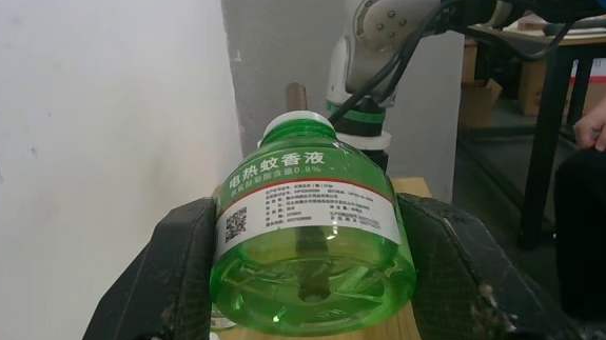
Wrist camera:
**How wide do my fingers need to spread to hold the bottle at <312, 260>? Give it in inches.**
1.4

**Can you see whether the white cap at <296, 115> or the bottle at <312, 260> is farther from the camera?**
white cap

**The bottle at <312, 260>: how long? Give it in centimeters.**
5.4

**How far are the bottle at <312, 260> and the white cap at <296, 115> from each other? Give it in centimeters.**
4.9

